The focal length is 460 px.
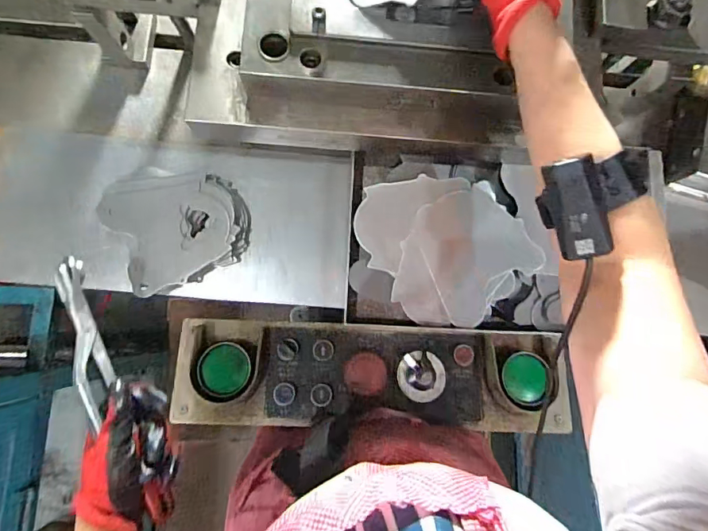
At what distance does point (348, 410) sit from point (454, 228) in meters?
0.292

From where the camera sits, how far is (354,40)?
1.394 ft

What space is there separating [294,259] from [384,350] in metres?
0.191

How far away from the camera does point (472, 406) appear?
0.666 m

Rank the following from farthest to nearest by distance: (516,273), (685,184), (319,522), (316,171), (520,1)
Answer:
(685,184) → (316,171) → (516,273) → (520,1) → (319,522)

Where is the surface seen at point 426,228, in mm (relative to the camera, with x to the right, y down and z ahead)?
(85, -44, 540)

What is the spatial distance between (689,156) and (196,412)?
74.5 cm

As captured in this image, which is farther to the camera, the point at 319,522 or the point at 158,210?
the point at 158,210

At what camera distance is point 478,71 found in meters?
0.435

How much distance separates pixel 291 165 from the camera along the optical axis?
0.615m

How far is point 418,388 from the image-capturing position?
2.157 feet

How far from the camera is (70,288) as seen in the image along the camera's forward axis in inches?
17.62

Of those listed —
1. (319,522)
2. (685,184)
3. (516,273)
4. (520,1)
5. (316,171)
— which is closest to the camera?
(319,522)

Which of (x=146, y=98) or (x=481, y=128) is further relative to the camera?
(x=146, y=98)

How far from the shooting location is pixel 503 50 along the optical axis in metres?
0.368

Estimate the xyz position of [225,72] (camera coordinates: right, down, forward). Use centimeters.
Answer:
(-13.4, -20.0, 46.8)

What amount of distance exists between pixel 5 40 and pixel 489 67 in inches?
24.60

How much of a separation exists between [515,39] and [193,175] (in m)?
0.411

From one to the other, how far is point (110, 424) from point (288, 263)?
0.269 m

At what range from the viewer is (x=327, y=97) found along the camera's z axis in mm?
455

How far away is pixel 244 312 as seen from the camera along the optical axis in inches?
55.56

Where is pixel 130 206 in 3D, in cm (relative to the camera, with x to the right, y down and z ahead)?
(-27.2, -7.3, 55.9)

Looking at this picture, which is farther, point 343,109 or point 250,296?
point 250,296
